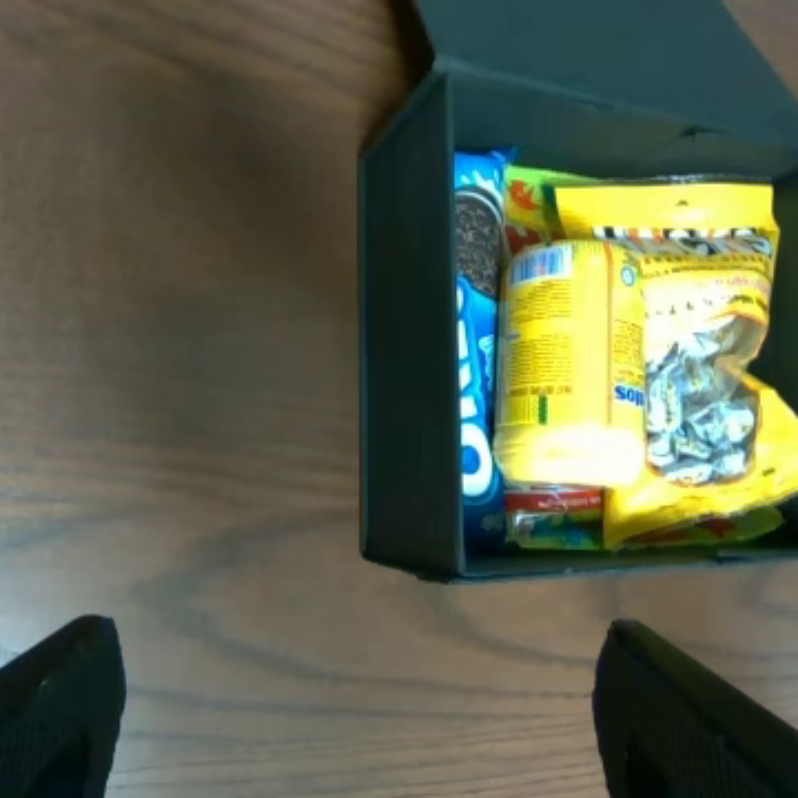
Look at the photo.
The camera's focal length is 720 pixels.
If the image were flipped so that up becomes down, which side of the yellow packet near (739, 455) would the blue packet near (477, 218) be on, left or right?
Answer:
left
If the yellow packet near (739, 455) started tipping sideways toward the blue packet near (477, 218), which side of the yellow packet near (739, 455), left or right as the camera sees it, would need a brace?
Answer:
left
